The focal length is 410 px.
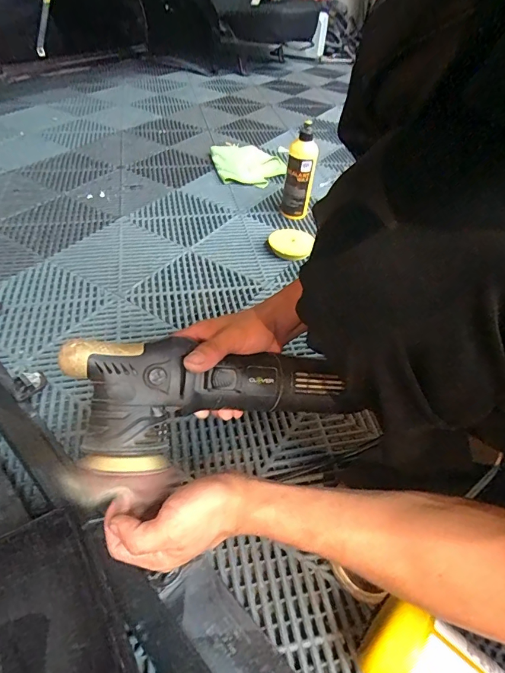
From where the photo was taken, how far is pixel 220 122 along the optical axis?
136.7 cm

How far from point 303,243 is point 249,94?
1.04 m

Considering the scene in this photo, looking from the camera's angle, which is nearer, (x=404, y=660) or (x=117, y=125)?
(x=404, y=660)

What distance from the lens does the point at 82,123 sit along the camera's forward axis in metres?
1.27

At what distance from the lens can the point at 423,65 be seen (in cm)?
21.4

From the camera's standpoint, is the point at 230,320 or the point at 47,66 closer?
the point at 230,320

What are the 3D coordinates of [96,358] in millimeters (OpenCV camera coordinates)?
(-135, 19, 360)

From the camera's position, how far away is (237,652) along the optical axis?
1.293 feet

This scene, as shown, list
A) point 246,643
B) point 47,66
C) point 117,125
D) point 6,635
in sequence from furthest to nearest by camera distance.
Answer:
point 47,66
point 117,125
point 246,643
point 6,635

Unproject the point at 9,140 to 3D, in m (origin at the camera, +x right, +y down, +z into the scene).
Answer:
(-0.683, -0.552, 1.162)

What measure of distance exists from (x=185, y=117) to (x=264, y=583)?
4.519 ft

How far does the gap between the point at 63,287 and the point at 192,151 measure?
2.079ft

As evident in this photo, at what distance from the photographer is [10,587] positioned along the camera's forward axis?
12.67 inches

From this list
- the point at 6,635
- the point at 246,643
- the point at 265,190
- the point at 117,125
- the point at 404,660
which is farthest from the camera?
the point at 117,125

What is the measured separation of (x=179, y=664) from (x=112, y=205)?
0.89 meters

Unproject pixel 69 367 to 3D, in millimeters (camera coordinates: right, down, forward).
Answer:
(-158, 26, 356)

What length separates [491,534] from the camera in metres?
0.26

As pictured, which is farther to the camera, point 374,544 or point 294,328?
point 294,328

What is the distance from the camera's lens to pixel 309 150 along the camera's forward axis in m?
0.88

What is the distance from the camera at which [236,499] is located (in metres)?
0.32

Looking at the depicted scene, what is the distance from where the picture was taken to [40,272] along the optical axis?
0.79 m

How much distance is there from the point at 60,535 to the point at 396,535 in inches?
10.78

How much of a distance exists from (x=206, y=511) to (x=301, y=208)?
0.80 metres
